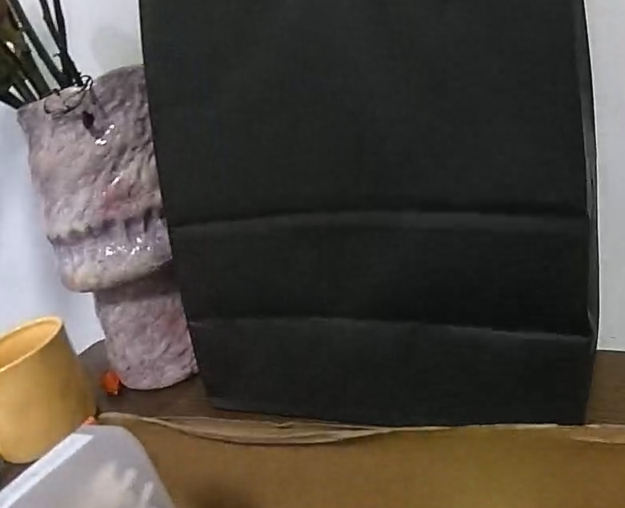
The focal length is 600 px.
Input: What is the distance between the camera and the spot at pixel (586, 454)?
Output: Depth: 7.4 inches.
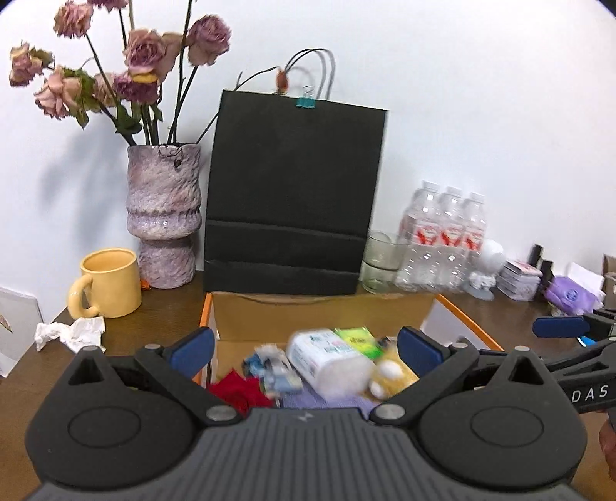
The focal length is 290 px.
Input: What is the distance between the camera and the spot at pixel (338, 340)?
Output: Depth: 12.4 inches.
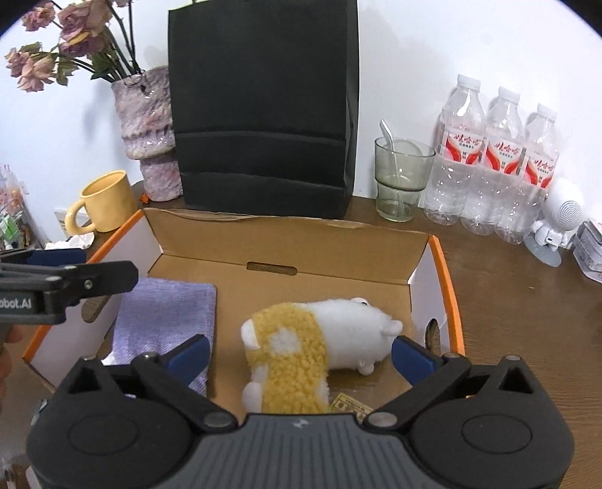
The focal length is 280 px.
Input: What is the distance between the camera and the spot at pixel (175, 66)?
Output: Depth: 10.8 inches.
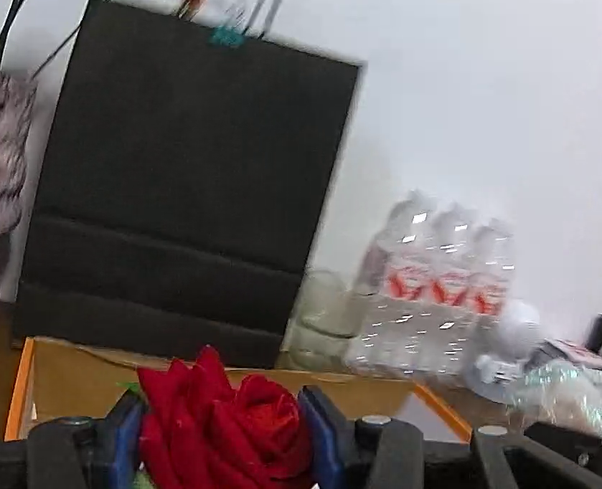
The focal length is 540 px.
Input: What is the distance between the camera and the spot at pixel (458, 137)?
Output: Depth: 24.8 inches.
